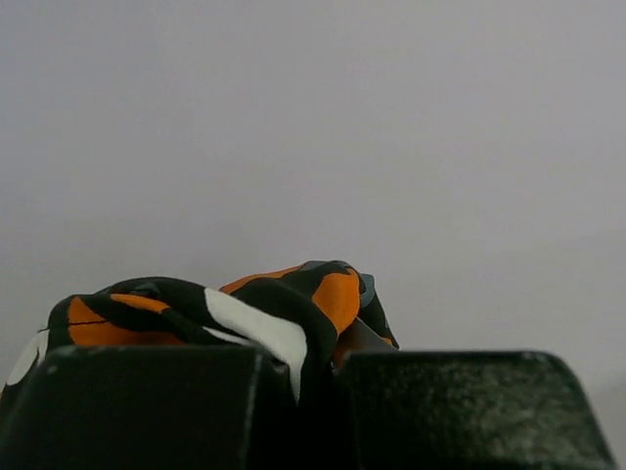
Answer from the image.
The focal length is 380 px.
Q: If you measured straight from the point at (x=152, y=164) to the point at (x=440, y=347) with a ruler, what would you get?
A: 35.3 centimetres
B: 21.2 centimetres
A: A
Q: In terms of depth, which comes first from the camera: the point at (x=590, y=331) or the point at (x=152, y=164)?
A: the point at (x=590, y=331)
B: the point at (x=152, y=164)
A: B
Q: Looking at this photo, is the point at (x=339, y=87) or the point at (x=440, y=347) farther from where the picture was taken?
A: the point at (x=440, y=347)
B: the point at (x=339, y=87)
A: A
